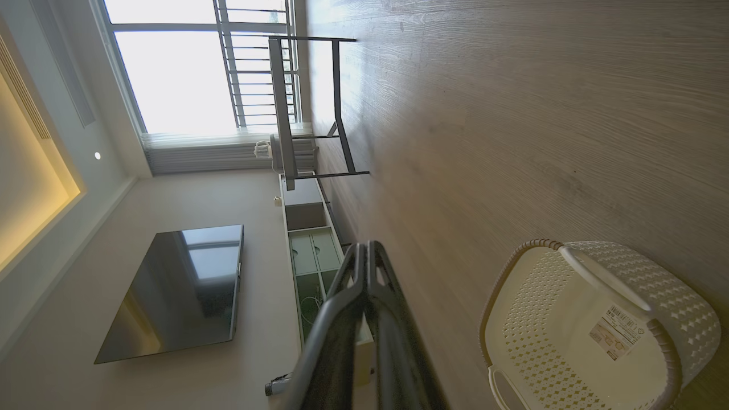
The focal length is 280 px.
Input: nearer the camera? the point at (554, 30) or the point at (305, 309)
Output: the point at (554, 30)
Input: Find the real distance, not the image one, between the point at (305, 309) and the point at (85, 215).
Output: approx. 218.2cm
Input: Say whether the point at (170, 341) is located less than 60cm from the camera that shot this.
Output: no
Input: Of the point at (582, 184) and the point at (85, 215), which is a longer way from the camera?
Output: the point at (85, 215)
